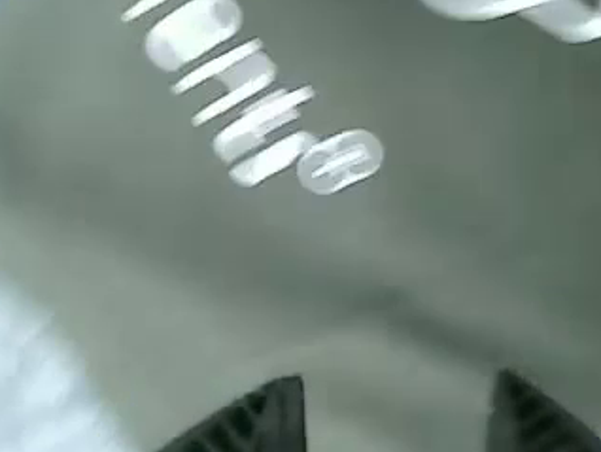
The dark green shirt seen at 547,180 is less than 50 cm from camera, true? Format: JSON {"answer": true}
Please compute the straight-line distance between the dark green shirt seen at 547,180 and point 291,401. Use centimeters. No need to be exact. Format: JSON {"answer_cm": 11}
farther from camera: point 74,118 or point 291,401? Format: JSON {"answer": "point 74,118"}
Estimate the distance between the camera and point 443,390. Use centimeters. No need to be exact. Format: JSON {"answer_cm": 22}
How far from the camera would you say point 276,388 is (centimeters)? No need to be exact. Format: JSON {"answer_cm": 13}
What is the depth value of point 208,428 (centimeters)? No need to be exact. Format: JSON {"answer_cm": 12}
Work out how far point 418,76 is from the camera's viewpoint. Use centimeters. No need to be exact. Format: JSON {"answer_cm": 20}
Guess how far point 120,65 is from the lens. Use centimeters. No need to be exact. Format: JSON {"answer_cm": 20}
